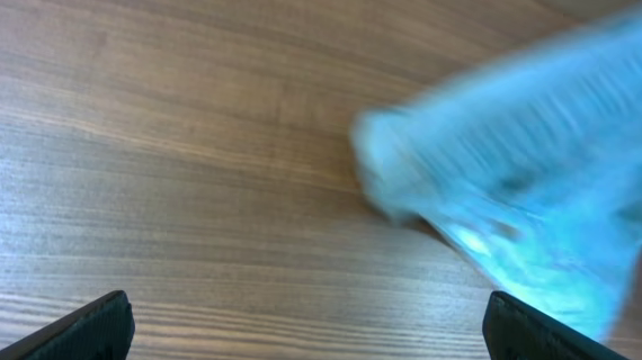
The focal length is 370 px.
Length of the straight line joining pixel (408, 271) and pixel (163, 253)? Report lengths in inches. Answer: ~8.9 in.
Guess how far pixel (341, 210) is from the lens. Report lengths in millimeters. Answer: ~352 mm.
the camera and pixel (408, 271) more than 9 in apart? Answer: Yep.
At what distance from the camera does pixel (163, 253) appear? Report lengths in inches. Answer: ~11.1 in.
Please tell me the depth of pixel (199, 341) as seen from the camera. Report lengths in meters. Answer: ~0.275 m.
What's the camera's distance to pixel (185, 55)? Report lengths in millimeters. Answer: ~335 mm.
